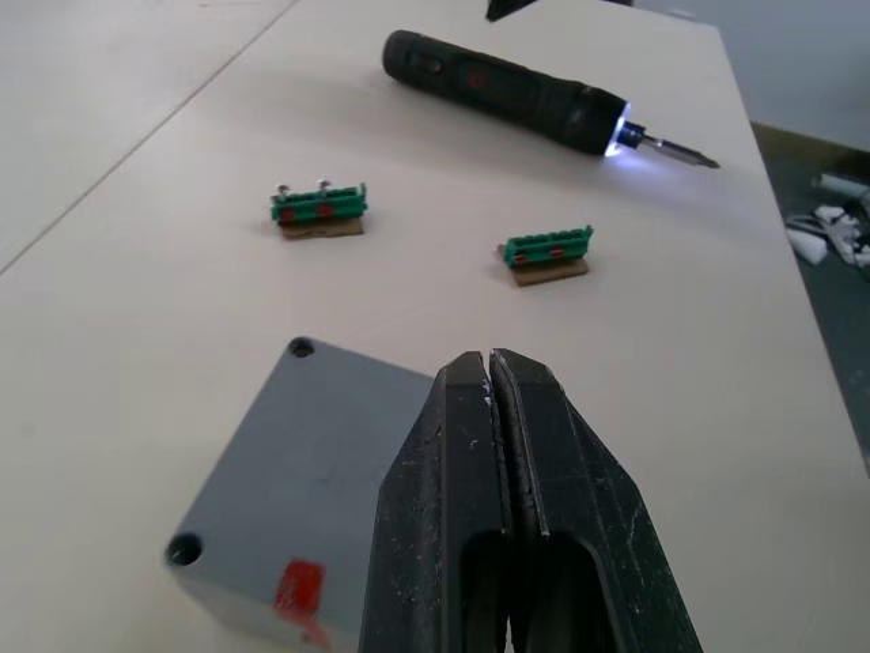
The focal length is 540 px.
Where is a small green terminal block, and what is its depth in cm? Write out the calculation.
Location: (560, 245)
Edges: (502, 255), (589, 241)
Size in the image = √((589 − 502)² + (255 − 241)²) = 88 px
True size ≈ 4.7 cm
Depth = focal length × true size ÷ size in the image = 540 × 4.7 ÷ 88 = 28.8 cm
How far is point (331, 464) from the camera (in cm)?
14.5
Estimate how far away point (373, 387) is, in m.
0.163
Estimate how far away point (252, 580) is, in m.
0.125
